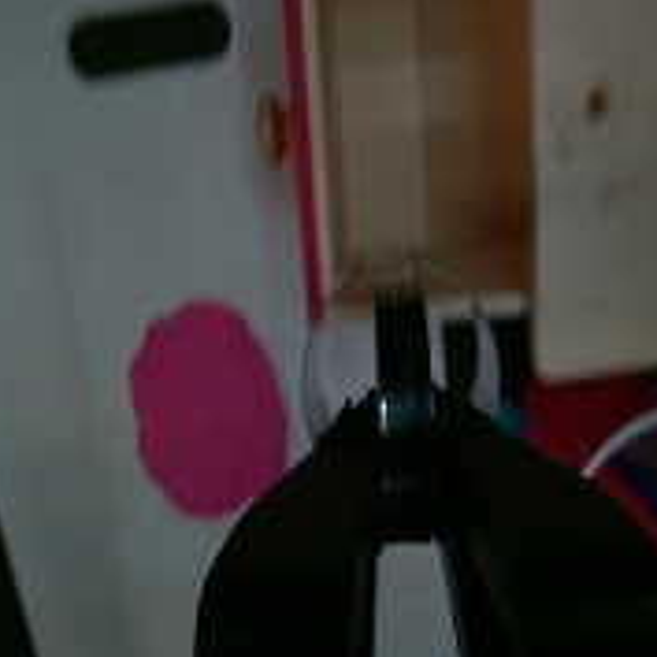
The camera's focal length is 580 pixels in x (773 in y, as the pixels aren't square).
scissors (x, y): can't see any scissors
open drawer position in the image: (413,42)
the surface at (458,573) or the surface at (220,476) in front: the surface at (458,573)
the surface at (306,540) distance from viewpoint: 8.1cm
